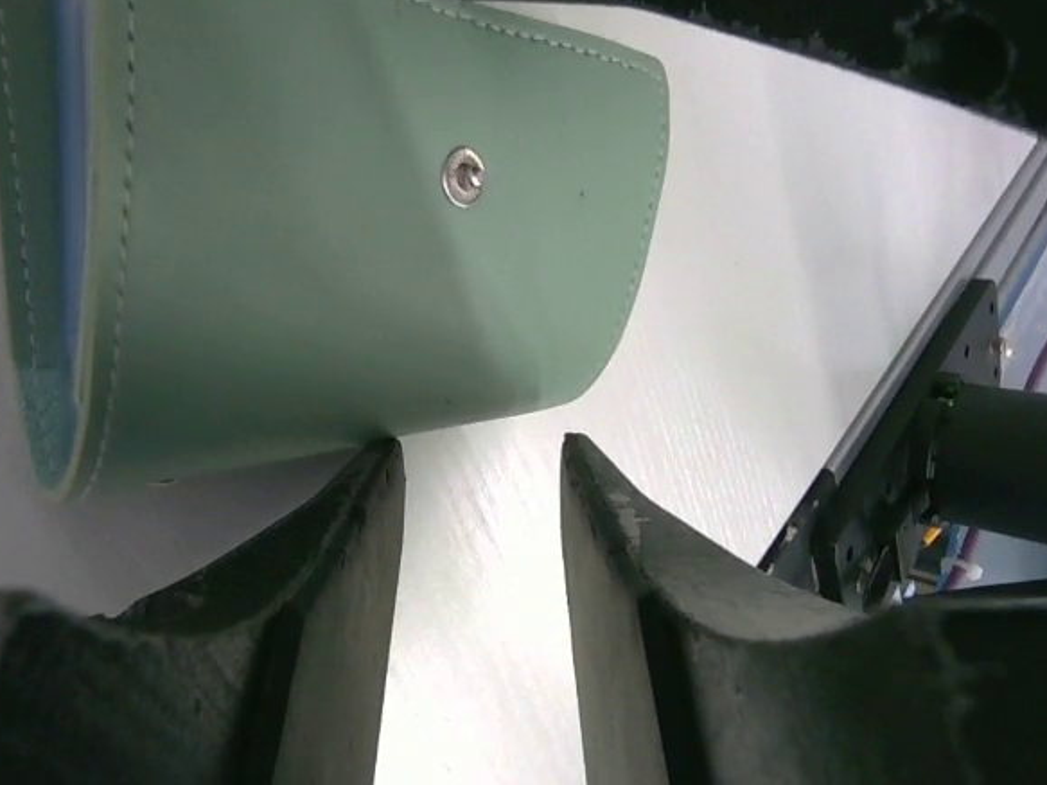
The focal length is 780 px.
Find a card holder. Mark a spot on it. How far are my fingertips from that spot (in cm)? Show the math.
Where the fingertips would meet: at (478, 453), depth ≈ 14.9 cm
Card holder: at (378, 148), depth ≈ 10.5 cm
Ahead = object depth - fingertip depth = 10.5 - 14.9 = -4.4 cm
Right of the fingertips ≈ -1.3 cm
Down from the fingertips ≈ -4.7 cm
Straight-line distance = √(ahead² + right² + down²) = √((-4.4)² + (-1.3)² + (-4.7)²) = 6.6 cm
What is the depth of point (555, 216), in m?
0.133
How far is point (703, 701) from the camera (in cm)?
5.0
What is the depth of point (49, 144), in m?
0.103
